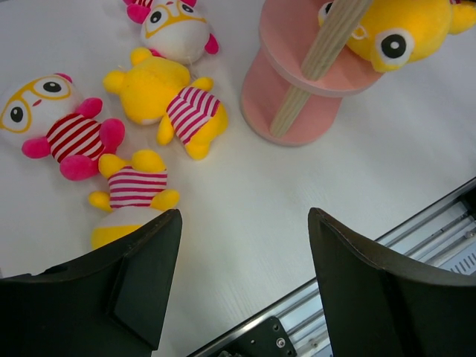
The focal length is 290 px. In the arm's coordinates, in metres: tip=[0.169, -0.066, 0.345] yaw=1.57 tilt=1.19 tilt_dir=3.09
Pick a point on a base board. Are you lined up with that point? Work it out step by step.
Base board: at (260, 100)
Going straight down, the gripper lands at: (222, 254)
Gap right in the image ~ 0.060 m
Gap up in the image ~ 0.261 m
Image right, in the arm's axes = (cos(yaw), sin(yaw)) = (cos(1.57), sin(1.57)) = (0.001, 1.000)
Image up, in the arm's axes = (-sin(yaw), cos(yaw)) = (-1.000, 0.001)
Move = gap right * image right + gap up * image up = 0.060 * (0.001, 1.000) + 0.261 * (-1.000, 0.001) = (-0.261, 0.060) m
New position = tip + move = (0.169, -0.066) + (-0.261, 0.060) = (-0.092, -0.006) m
Length of the move = sqrt((-0.261)**2 + 0.060**2) = 0.268 m
Lined up (within 0.02 m)? 0.268 >= 0.02, so no
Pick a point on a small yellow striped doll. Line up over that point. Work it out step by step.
Small yellow striped doll: at (134, 190)
Going straight down, the gripper lands at: (222, 254)
Gap right in the image ~ -0.127 m
Gap up in the image ~ 0.082 m
Image right, in the arm's axes = (cos(yaw), sin(yaw)) = (cos(1.57), sin(1.57)) = (0.001, 1.000)
Image up, in the arm's axes = (-sin(yaw), cos(yaw)) = (-1.000, 0.001)
Move = gap right * image right + gap up * image up = -0.127 * (0.001, 1.000) + 0.082 * (-1.000, 0.001) = (-0.082, -0.127) m
New position = tip + move = (0.169, -0.066) + (-0.082, -0.127) = (0.087, -0.193) m
Length of the move = sqrt((-0.082)**2 + (-0.127)**2) = 0.151 m
Already lined up (within 0.02 m)? 0.151 >= 0.02, so no
